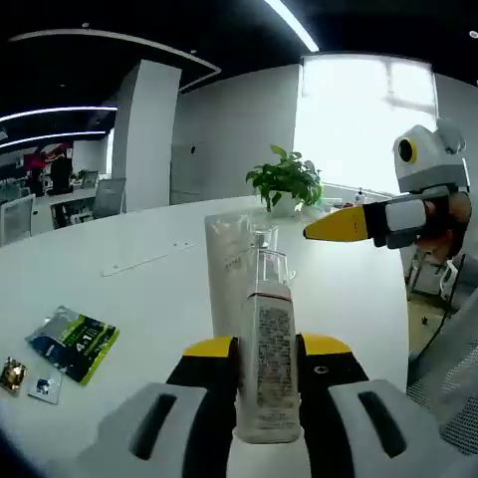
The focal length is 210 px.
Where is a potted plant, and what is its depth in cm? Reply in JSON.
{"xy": [288, 183], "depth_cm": 98.9}
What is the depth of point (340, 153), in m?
2.243
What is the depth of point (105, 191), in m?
1.619
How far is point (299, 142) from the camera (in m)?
2.446
